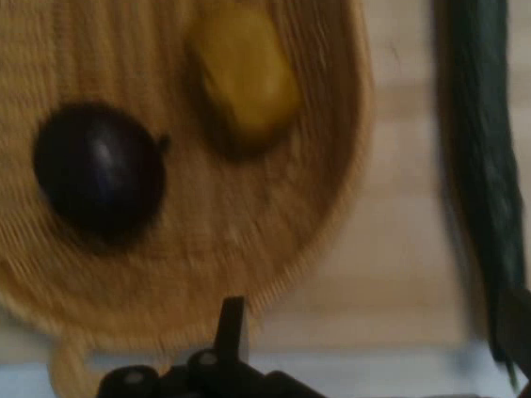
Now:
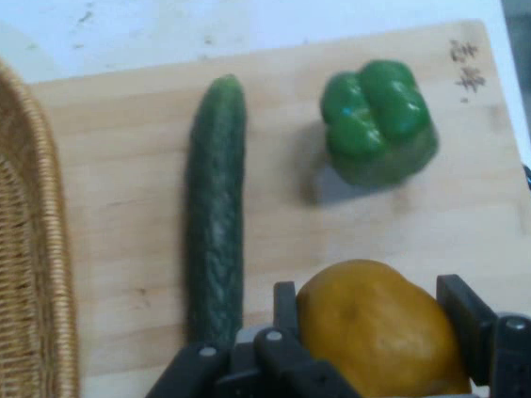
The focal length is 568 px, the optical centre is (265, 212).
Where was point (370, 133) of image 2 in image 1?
out of view
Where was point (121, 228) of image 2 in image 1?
out of view
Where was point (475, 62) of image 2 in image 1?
out of view
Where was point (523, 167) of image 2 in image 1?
out of view
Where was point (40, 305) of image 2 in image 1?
[297, 53]
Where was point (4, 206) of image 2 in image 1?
out of view
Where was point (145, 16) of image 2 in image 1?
out of view
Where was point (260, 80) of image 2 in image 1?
out of view
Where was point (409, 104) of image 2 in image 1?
out of view
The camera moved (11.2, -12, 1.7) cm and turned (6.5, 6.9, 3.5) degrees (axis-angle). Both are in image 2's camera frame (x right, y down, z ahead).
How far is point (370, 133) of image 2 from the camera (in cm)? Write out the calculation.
In image 1: out of view, so can't triangulate
Depth ≈ 32.3 cm
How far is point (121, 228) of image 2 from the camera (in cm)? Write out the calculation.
In image 1: out of view, so can't triangulate
Depth ≈ 38.7 cm
